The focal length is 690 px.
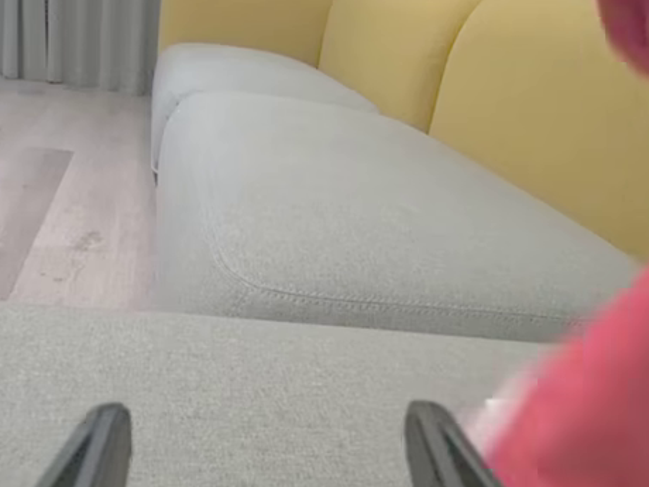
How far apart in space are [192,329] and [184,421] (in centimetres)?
12.0

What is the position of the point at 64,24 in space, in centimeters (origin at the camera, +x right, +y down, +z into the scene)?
(-123.5, -102.8, 340.2)

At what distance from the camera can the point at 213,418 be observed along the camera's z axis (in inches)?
12.04

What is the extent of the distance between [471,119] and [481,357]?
1.150 metres

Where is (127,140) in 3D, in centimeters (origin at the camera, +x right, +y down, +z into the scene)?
(-70.4, -36.4, 252.5)

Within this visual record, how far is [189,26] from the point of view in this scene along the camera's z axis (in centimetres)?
278.3

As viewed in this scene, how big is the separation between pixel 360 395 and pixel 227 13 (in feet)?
8.607

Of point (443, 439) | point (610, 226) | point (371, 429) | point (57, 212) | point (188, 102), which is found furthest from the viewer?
point (57, 212)

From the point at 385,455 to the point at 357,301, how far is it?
0.326 meters

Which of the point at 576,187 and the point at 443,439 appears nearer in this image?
the point at 443,439

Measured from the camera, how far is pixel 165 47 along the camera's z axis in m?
2.808

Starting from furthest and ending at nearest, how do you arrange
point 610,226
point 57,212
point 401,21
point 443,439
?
point 401,21 > point 57,212 > point 610,226 > point 443,439

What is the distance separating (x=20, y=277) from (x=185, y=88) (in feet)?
2.149

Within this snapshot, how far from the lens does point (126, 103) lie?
126.53 inches

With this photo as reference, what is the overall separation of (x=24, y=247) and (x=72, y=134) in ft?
3.673

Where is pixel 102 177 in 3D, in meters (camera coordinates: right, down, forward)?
(-0.652, -0.193, 2.050)

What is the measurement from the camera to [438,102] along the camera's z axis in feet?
5.591

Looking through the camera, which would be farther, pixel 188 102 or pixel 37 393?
pixel 188 102

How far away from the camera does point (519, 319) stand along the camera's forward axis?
0.667m

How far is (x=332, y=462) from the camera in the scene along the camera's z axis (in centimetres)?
28.8

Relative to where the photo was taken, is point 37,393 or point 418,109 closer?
point 37,393

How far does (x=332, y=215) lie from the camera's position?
0.751 meters

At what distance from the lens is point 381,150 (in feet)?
3.727
